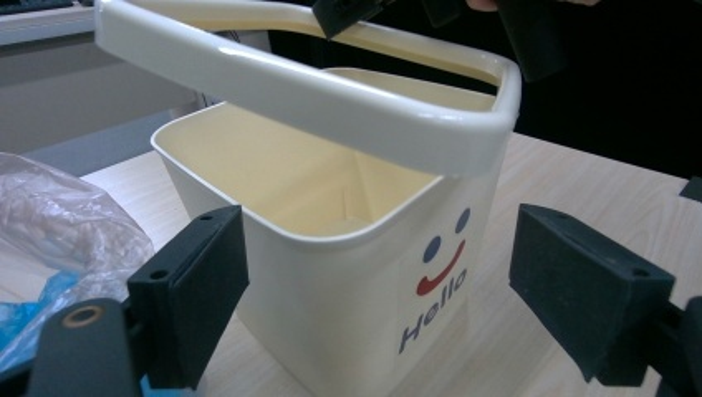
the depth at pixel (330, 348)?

~0.163 m

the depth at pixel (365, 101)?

~0.107 m

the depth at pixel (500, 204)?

~0.355 m

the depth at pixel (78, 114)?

~1.353 m

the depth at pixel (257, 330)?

~0.233 m

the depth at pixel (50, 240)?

~0.133 m

